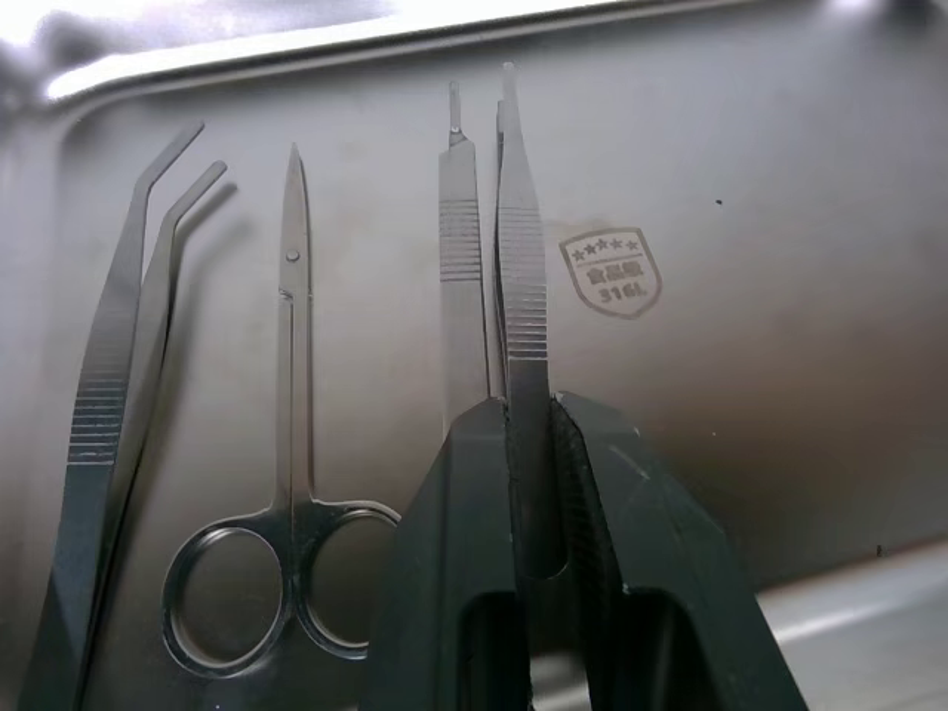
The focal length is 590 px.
Could you tell me the width of the handle at [268, 526]? Round it.
about 2 cm
Which is farther away in this picture, the metal tray at [768, 137] or the handle at [268, 526]?
the metal tray
Please give distance of the handle at [268, 526] from the metal tray at [768, 137]. Round it.
about 15 cm
